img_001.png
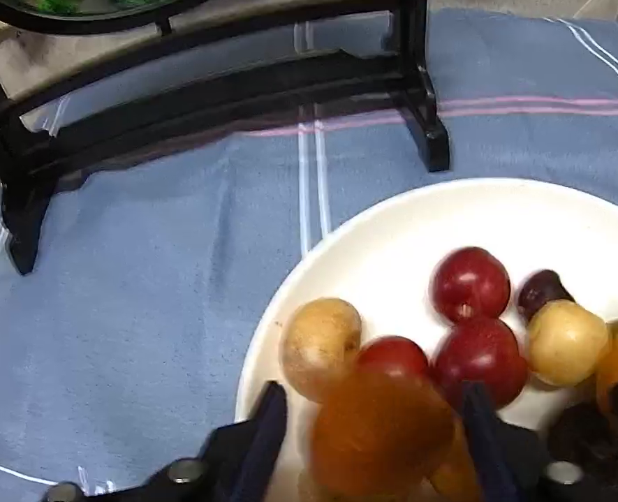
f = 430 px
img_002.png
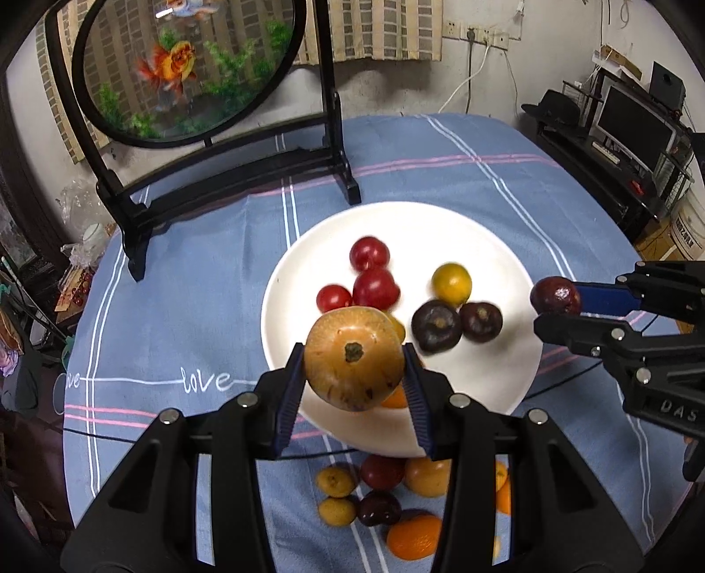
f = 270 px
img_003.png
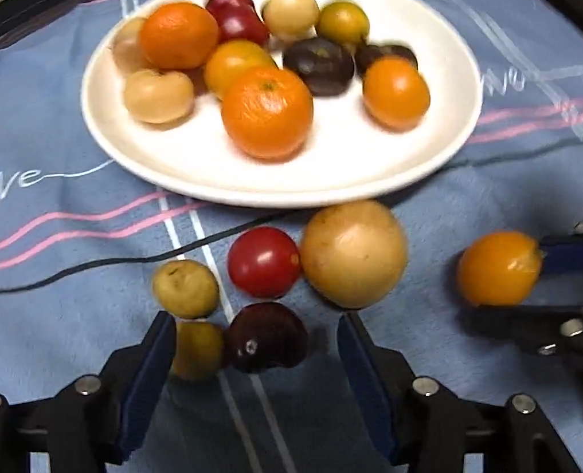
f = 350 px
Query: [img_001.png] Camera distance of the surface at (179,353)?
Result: 8.8 inches
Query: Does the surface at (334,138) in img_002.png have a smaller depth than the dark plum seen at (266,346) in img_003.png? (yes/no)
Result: no
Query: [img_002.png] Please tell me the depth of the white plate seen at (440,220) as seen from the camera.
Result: 11.4 inches
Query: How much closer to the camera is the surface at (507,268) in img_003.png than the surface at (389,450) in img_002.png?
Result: 1.4 inches
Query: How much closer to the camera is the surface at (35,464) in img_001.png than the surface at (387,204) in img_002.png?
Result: 4.2 inches
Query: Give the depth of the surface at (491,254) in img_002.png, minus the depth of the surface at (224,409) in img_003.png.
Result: 5.0 inches
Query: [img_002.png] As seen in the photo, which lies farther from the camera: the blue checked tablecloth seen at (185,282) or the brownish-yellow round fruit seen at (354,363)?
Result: the blue checked tablecloth
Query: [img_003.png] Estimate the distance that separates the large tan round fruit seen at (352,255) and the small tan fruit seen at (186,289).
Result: 2.7 inches
